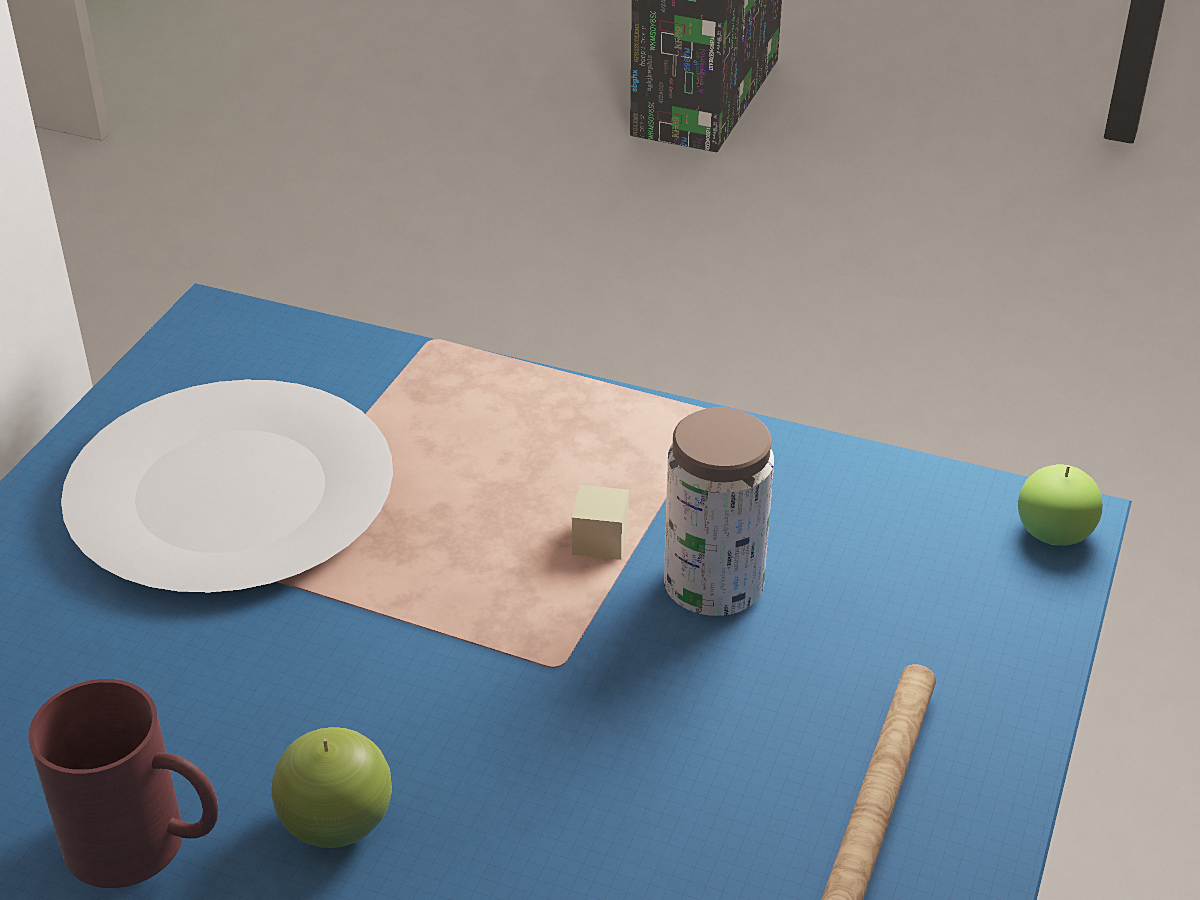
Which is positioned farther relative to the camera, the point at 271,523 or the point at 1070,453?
the point at 1070,453

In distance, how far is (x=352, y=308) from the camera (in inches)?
120.15

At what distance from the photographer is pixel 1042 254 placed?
3.180 metres

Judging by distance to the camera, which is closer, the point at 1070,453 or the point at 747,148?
the point at 1070,453

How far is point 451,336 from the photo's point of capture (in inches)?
117.72

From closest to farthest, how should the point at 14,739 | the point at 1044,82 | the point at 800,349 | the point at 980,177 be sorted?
the point at 14,739 < the point at 800,349 < the point at 980,177 < the point at 1044,82

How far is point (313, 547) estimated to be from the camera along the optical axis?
1.396 metres

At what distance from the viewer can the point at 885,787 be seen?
1.199 metres

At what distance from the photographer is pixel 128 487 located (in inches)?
57.47

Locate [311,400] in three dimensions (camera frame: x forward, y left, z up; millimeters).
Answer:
(1536, 244, 42)

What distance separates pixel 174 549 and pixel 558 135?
2218mm

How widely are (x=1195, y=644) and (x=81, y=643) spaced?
5.340 feet

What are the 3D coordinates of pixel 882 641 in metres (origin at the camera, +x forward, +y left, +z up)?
(1.338, -0.208, -0.141)

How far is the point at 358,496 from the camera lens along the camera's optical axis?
1442mm

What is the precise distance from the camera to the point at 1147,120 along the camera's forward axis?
3546 mm

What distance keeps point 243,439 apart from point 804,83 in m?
2.380

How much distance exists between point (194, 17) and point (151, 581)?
2.776 metres

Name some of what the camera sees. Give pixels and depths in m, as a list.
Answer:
- plate (227, 485): 1.465 m
- jar (718, 511): 1.284 m
